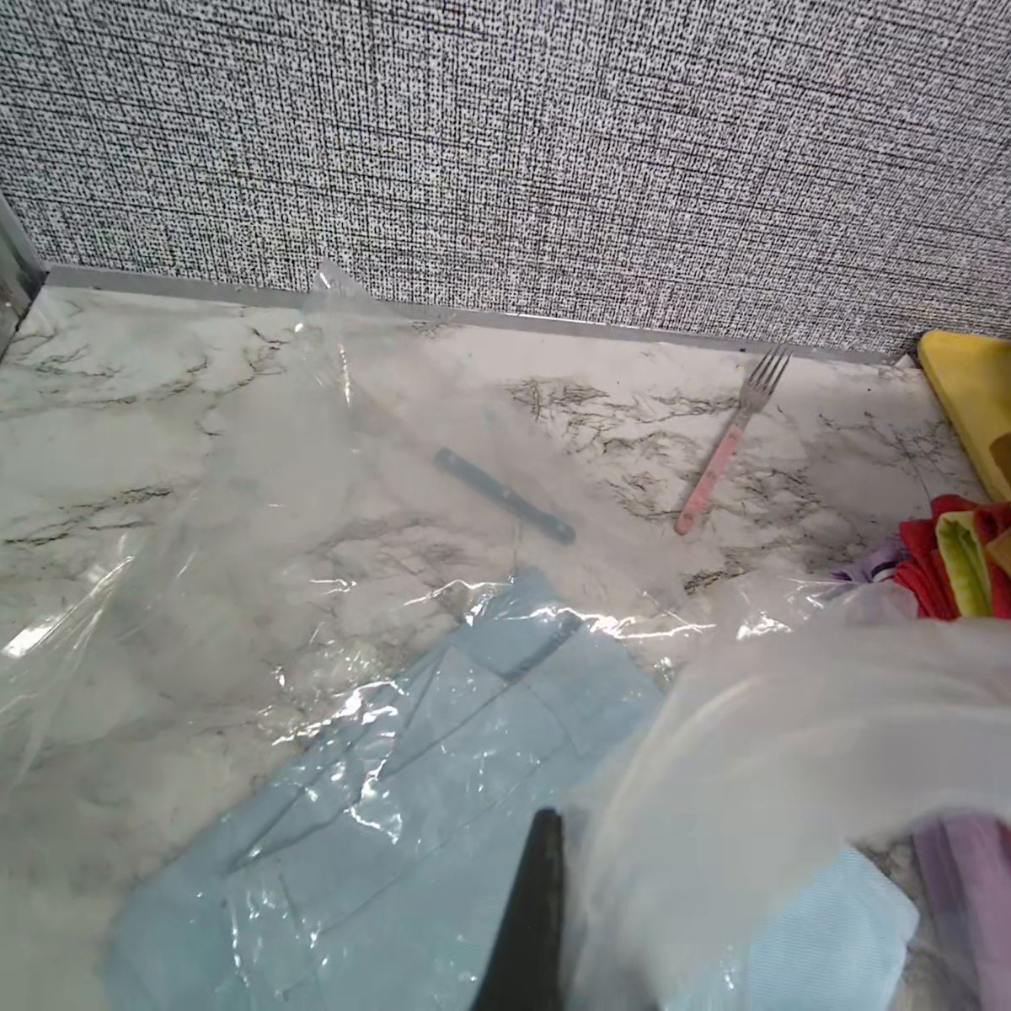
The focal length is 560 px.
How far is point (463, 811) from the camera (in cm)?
29.9
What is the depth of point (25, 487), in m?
0.34
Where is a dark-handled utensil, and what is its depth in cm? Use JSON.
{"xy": [506, 494], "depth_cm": 40.0}
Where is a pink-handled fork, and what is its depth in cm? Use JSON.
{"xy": [732, 445], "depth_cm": 46.4}
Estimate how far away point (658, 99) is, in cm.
40.8
